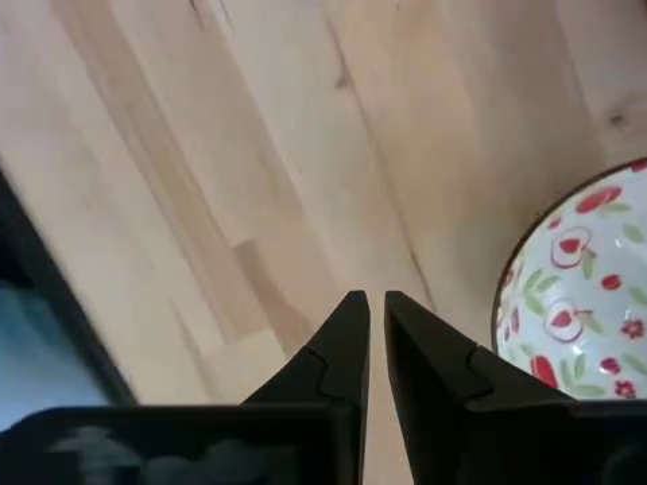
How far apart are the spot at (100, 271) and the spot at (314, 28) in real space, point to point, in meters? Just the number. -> 0.17
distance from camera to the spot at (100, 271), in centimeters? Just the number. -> 24
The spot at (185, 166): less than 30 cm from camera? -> yes
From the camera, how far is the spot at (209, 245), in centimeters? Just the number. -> 23
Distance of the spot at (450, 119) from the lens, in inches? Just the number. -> 8
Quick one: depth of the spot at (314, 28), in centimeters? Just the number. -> 20
